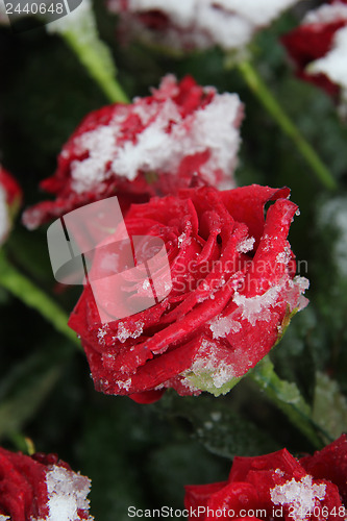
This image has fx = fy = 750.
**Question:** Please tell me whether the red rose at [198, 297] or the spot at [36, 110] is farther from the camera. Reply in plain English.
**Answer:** It's the spot at [36, 110].

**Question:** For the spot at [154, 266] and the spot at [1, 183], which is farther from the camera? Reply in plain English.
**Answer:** The spot at [1, 183] is further.

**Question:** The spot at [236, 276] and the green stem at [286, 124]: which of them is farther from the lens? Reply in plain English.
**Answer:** The green stem at [286, 124] is more distant.

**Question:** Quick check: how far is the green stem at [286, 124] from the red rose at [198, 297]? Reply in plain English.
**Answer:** Roughly 0.135 m in a straight line.

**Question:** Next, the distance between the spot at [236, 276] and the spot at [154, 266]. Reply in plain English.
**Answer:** 0.019 m or so.

